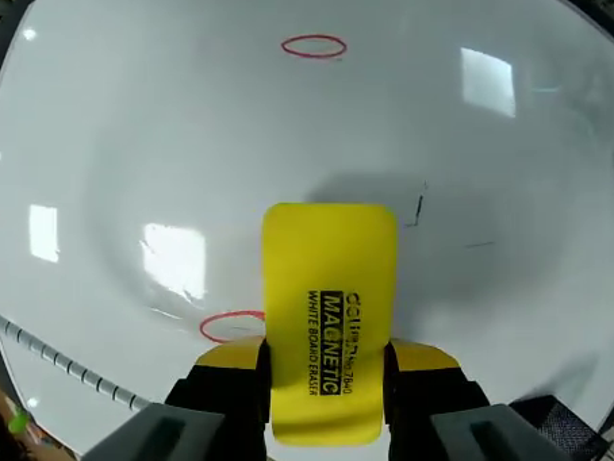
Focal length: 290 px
Input: what is distance of the eraser located at (327, 321) to the camera
Roughly is fine. Say it as you would aloud.
Output: four inches
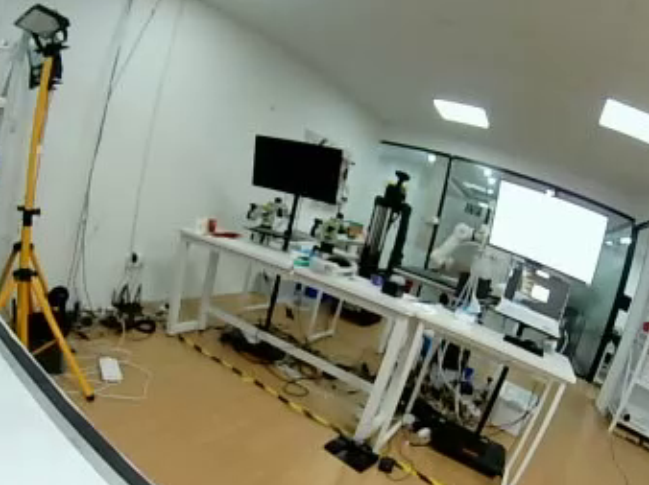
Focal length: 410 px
Input: what is distance of the spot at pixel (504, 388) to the camera
Roughly is fine. Say it as you would aloud.
Output: one hundred three inches
